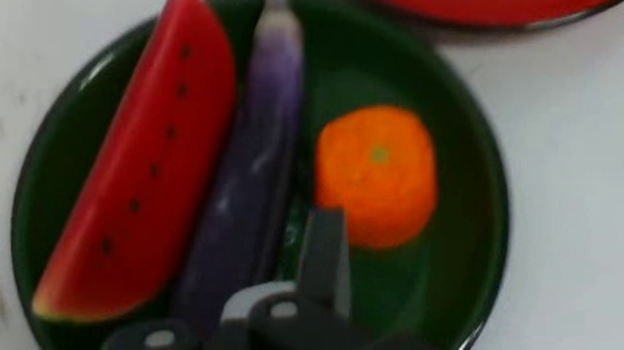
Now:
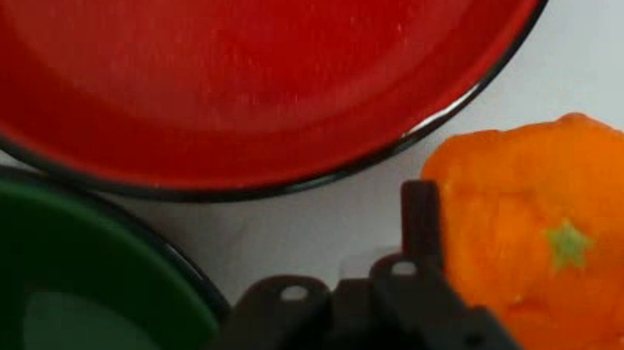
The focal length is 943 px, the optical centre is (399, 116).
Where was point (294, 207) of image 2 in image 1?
[509, 58]
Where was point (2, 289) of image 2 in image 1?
[324, 77]
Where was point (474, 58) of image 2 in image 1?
out of view
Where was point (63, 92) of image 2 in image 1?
out of view
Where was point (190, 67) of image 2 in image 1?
out of view
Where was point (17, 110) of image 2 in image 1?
out of view
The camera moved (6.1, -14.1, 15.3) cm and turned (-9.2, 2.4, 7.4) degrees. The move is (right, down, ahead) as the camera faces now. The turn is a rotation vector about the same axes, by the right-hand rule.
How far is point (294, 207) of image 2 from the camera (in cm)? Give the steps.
In image 1: (509, 58)
Lens distortion: small
Corrected for the turn = (509, 58) rotated by (9.2, -2.4, -7.4) degrees = (453, -107)
Disparity in y = -107 - 207 = -314 px
Pixels from centre = -107 - 116 = -223 px
Depth = (focal length × move down - pixels from centre × move ahead) / disparity = (943 × (-14.1) - (-223) × 15.3) / (-314) = (-13296.3 - (-3411.9)) / (-314) = -9884.4 / (-314) = 31.5 cm
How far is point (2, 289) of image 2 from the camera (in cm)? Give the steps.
In image 1: (324, 77)
Lens distortion: small
Corrected for the turn = (324, 77) rotated by (9.2, -2.4, -7.4) degrees = (268, -64)
Disparity in y = -64 - 289 = -353 px
Pixels from centre = -64 - 116 = -180 px
Depth = (focal length × move down - pixels from centre × move ahead) / disparity = (943 × (-14.1) - (-180) × 15.3) / (-353) = (-13296.3 - (-2754)) / (-353) = -10542.3 / (-353) = 29.9 cm
